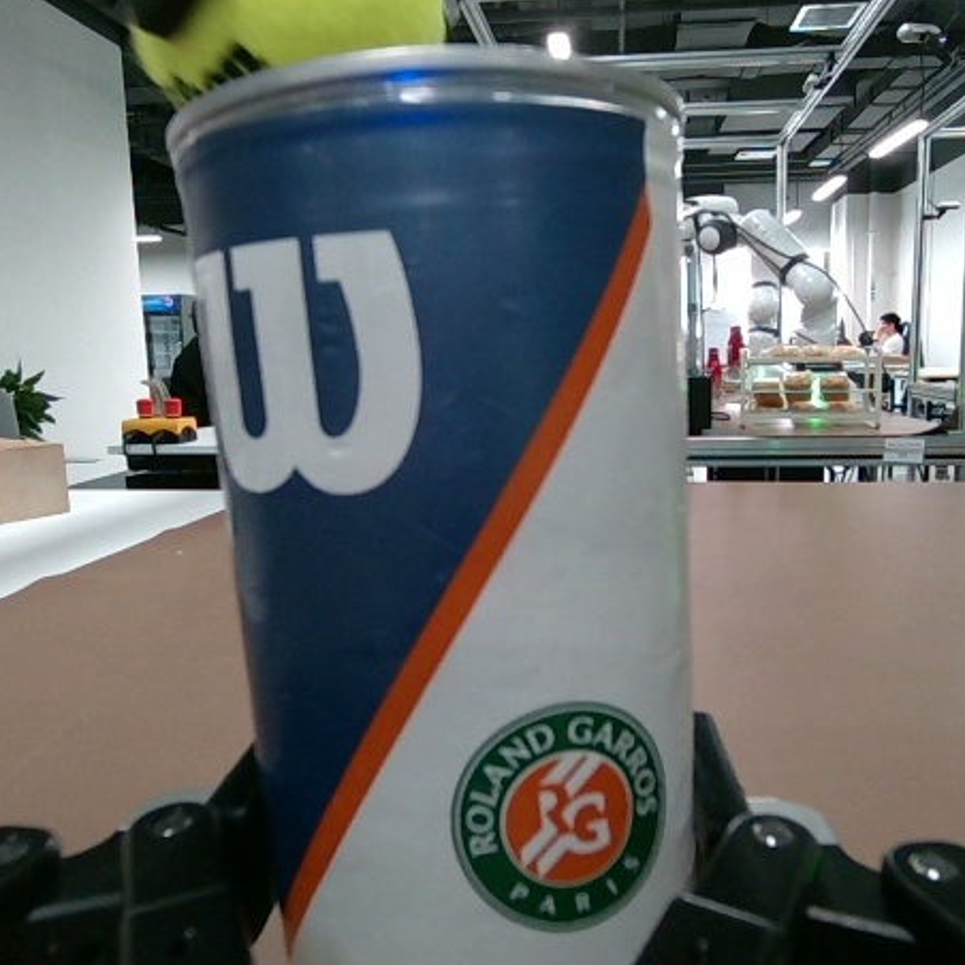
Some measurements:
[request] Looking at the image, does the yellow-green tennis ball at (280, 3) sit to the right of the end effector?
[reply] no
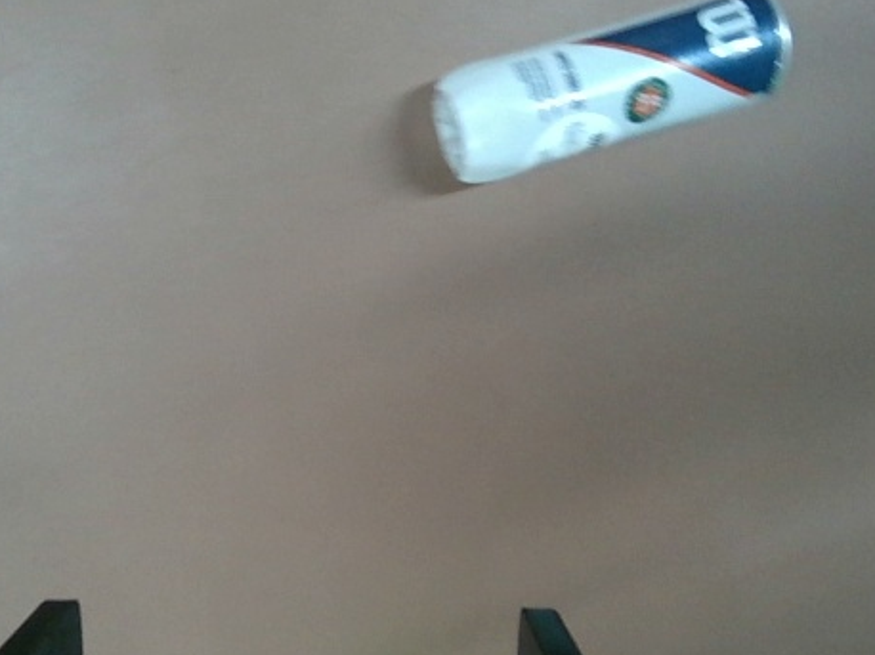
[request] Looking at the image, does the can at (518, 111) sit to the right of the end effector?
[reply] yes
